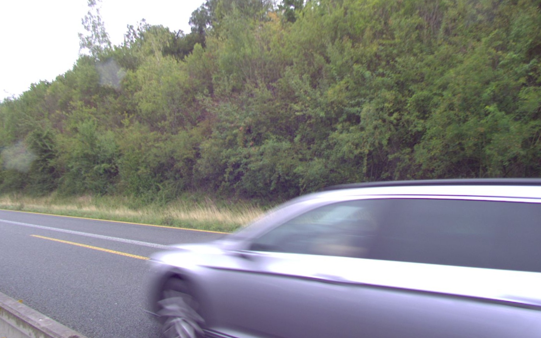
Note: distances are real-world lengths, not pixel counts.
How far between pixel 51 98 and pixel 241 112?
112 ft

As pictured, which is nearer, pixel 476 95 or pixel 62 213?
pixel 476 95

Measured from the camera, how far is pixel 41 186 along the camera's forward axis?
27805 millimetres

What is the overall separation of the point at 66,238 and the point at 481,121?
450 inches

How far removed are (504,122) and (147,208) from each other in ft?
48.0

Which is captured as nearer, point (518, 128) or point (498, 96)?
point (518, 128)

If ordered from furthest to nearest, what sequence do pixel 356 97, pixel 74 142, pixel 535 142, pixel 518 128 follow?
pixel 74 142 > pixel 356 97 > pixel 535 142 > pixel 518 128

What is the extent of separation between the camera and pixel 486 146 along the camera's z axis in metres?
10.4

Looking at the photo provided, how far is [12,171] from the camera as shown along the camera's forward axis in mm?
31595

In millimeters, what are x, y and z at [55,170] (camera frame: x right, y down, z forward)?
(-16483, 96, 27719)

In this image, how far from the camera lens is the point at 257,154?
583 inches

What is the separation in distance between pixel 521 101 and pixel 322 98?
617 cm

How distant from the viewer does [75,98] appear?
38.1 meters

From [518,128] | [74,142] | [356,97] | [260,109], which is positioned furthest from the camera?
[74,142]

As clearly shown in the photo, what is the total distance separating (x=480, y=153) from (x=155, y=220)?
11.1 metres

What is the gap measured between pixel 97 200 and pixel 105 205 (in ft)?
2.08

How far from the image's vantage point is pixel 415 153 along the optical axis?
12006 millimetres

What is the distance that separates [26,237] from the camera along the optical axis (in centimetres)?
1065

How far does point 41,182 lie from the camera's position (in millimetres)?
27886

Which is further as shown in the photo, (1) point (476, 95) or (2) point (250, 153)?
(2) point (250, 153)

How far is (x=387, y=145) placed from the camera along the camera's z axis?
1463cm

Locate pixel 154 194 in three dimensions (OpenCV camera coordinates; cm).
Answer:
(-591, 126, 1887)

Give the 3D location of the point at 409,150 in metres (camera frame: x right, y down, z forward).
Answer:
(4.14, -0.55, 11.81)
